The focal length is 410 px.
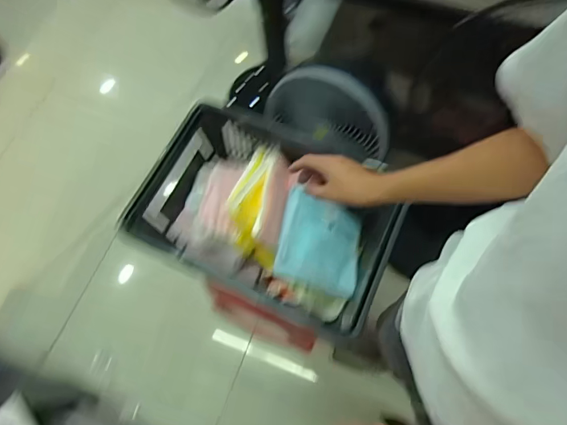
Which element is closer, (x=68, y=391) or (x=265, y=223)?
(x=265, y=223)

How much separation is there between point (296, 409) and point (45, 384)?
812 mm

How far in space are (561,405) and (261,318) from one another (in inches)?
50.60

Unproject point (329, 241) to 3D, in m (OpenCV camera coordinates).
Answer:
(0.091, 0.058, 0.830)

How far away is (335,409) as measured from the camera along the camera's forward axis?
143.9 centimetres

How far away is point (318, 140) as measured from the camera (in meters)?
0.85

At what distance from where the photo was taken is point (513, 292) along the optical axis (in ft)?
1.01

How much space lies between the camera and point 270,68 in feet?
5.19

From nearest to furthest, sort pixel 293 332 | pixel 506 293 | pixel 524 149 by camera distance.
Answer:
1. pixel 506 293
2. pixel 524 149
3. pixel 293 332

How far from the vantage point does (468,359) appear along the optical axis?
35.6 centimetres

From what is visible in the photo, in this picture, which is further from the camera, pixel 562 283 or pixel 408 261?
pixel 408 261

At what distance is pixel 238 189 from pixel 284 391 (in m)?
0.92

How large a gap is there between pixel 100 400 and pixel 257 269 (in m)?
0.86

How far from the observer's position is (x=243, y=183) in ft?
2.75

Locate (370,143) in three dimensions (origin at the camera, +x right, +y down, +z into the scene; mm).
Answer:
(174, -138, 814)

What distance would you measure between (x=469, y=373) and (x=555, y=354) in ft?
0.34

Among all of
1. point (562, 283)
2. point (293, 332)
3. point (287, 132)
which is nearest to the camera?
point (562, 283)

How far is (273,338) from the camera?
4.886 ft

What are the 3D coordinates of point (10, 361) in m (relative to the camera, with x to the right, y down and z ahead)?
(-0.884, 0.481, 1.380)

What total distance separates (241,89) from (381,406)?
164.4 cm

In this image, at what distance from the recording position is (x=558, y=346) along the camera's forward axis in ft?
0.85

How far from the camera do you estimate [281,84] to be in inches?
31.59

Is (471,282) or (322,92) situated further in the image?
(322,92)
